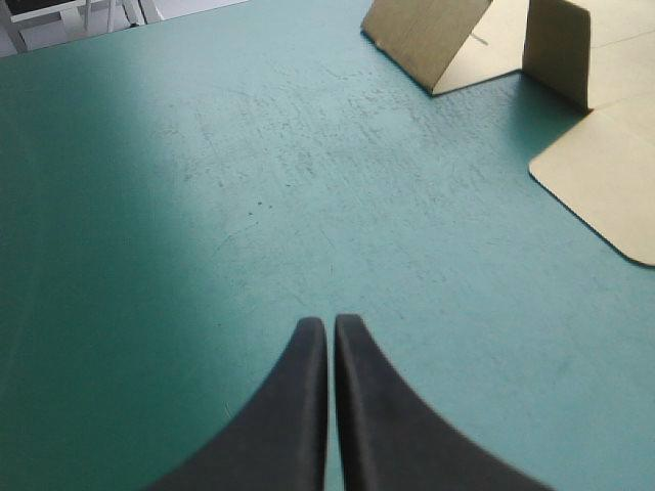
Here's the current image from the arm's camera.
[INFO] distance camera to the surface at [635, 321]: 31 centimeters.
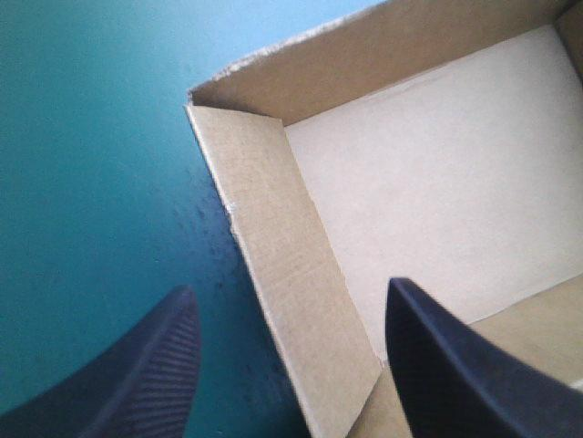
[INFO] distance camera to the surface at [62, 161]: 33 centimeters.
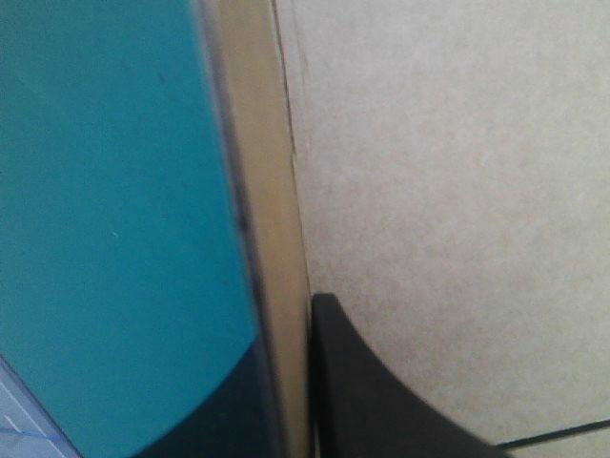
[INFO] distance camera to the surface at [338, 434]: 6 centimeters.
